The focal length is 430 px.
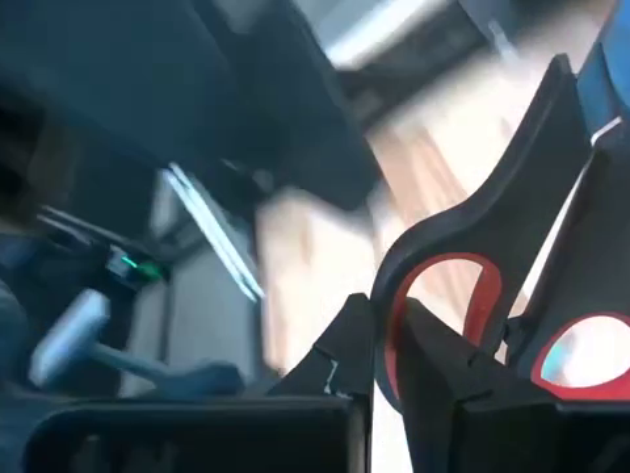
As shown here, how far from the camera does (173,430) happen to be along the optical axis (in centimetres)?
3.6

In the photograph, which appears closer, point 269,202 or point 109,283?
point 269,202

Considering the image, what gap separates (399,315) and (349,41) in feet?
1.603

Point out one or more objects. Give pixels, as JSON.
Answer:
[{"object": "scissors", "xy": [538, 284]}]

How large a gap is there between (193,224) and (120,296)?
0.532ft

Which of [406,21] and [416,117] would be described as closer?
[416,117]

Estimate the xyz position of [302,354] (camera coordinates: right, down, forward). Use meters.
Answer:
(-0.010, 0.101, 0.369)

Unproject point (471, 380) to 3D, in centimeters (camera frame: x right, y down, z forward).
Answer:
(2.4, 2.2, 6.2)

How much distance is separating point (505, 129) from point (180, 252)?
41.1 cm

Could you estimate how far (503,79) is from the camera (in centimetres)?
34.8

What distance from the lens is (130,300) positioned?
0.613m

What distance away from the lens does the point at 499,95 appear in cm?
34.5

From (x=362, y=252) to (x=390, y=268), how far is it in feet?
0.901

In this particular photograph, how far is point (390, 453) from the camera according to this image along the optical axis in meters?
0.281

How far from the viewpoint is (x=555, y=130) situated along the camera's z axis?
83 mm

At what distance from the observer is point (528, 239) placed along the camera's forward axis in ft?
0.303

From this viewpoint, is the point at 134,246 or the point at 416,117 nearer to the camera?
the point at 416,117

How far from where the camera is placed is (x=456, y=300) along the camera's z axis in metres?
0.295
